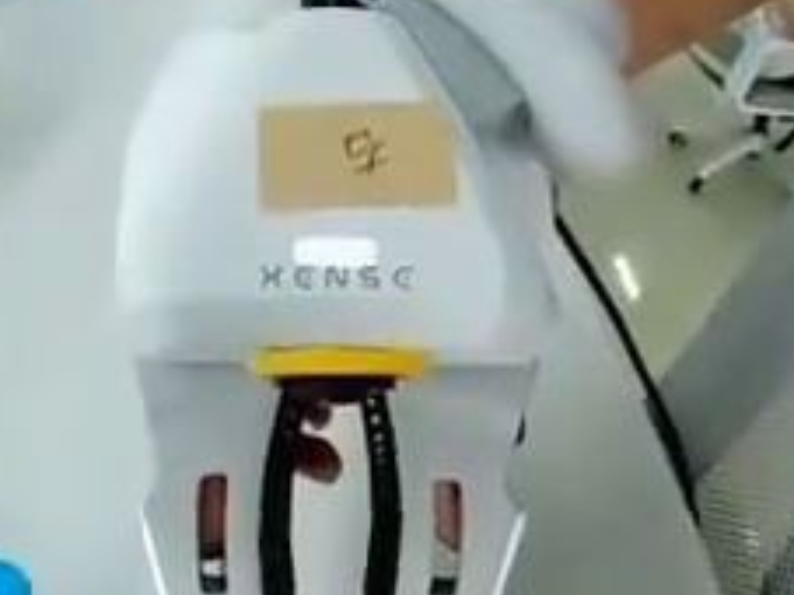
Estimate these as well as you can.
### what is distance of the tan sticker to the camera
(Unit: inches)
3.4 in from the camera.

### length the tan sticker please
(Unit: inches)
Around 0.9 in long.

